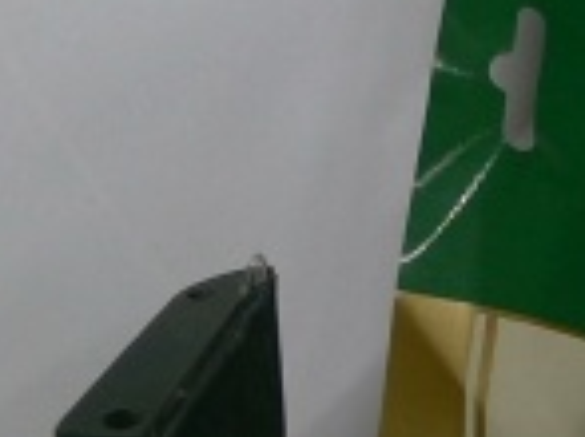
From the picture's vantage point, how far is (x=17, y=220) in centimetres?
15.5

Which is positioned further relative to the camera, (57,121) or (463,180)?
(57,121)

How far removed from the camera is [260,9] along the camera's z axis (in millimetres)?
165

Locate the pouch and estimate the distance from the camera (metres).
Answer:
(571, 172), 0.115 metres

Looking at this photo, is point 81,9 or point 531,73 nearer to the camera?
point 531,73

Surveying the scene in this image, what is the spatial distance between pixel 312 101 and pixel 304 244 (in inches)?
1.08

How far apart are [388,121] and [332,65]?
16mm

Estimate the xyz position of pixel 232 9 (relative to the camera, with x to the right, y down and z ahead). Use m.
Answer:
(-0.010, -0.038, 0.166)

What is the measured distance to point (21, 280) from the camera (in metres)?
0.149

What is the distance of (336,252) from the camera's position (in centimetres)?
13.9

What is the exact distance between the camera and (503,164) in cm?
11.3

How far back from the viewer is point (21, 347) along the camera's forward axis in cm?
14.4

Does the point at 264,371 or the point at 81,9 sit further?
the point at 81,9

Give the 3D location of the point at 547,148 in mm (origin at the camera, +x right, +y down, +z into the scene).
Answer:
(35, -10, 116)

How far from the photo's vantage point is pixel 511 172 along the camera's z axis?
0.112 m

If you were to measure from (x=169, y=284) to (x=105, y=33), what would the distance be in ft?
0.176

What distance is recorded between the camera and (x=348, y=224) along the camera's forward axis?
0.462 ft

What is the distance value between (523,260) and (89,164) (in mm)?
81
